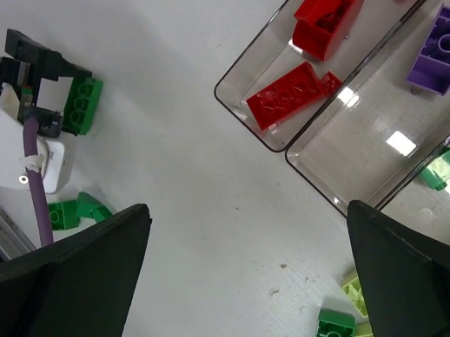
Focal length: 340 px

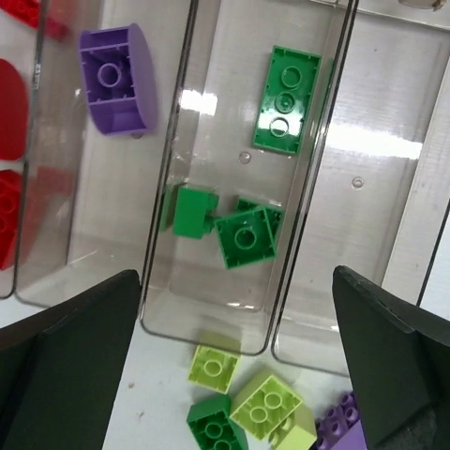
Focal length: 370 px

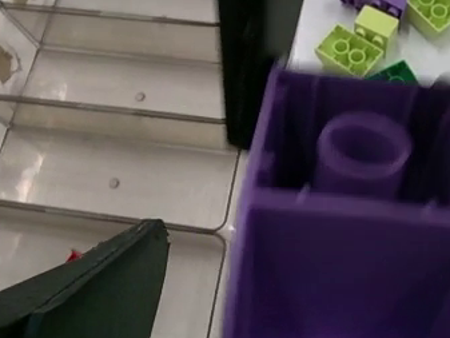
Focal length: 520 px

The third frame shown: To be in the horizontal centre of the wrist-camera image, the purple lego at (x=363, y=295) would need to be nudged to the left.
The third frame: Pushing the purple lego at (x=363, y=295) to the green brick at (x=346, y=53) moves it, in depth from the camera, farther
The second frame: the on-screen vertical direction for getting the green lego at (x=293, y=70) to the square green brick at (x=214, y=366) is down
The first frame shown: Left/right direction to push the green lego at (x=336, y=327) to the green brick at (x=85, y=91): left.
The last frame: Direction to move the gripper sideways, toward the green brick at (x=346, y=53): right.
